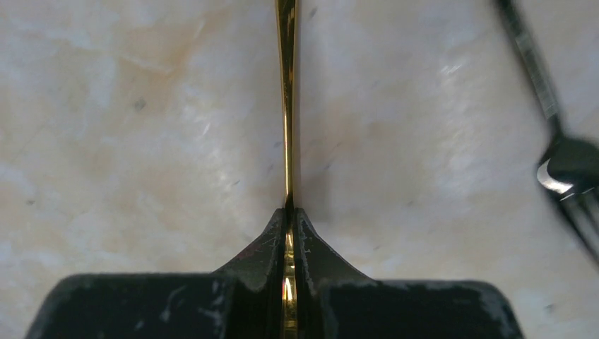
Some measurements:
**Question:** Are the camera and the surface at (151, 223) separated by more than 31cm?
(1) Yes
(2) No
**Answer:** 2

**Question:** Let me know the depth of the gold spoon seen at (287, 106).
(1) 13cm
(2) 105cm
(3) 52cm
(4) 26cm
**Answer:** 1

**Question:** Find the distance between the smooth marbled tabletop seen at (127, 127) and the shiny dark metal fork seen at (561, 159).
(1) 19cm
(2) 32cm
**Answer:** 1

**Question:** Which one's further back, the smooth marbled tabletop seen at (127, 127) or the shiny dark metal fork seen at (561, 159)?
(1) the shiny dark metal fork
(2) the smooth marbled tabletop
**Answer:** 2

**Question:** How far is it from the surface at (417, 219) over to the gold spoon seen at (287, 106)?
(1) 5cm
(2) 3cm
(3) 8cm
(4) 13cm
**Answer:** 3

